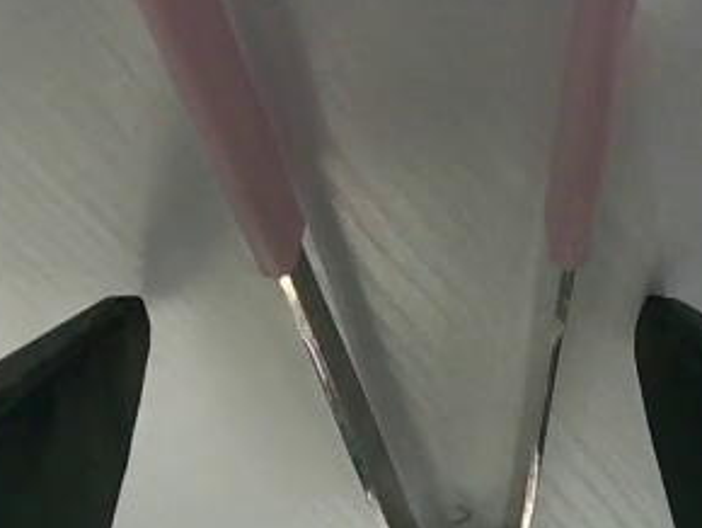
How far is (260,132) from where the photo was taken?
0.446 feet

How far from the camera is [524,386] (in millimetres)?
158

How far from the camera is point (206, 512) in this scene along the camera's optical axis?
18.5 cm

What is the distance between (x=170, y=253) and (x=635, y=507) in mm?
94

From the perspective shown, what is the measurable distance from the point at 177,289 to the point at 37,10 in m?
0.048

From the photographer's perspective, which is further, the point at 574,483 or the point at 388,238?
the point at 574,483

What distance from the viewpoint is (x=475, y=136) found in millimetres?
132

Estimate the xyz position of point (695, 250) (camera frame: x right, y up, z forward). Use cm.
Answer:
(5.1, 0.2, 13.9)

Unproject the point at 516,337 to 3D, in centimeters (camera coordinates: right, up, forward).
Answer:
(2.7, -1.2, 15.2)

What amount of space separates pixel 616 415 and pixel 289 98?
7.7 centimetres

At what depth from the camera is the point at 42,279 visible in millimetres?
156

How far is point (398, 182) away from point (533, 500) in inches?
2.73

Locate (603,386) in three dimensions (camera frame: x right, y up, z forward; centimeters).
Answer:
(4.2, -2.0, 15.6)

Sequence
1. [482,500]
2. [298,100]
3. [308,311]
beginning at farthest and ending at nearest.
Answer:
[482,500] → [308,311] → [298,100]

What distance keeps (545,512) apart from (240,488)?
56 millimetres

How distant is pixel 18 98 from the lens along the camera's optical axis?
137 millimetres

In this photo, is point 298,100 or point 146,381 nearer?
point 298,100

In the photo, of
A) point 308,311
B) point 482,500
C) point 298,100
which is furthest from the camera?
point 482,500

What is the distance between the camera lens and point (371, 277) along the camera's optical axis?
5.85 inches

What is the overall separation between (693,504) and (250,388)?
0.076 metres

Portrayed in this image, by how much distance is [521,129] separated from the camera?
13.1cm

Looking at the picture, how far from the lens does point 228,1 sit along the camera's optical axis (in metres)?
0.125
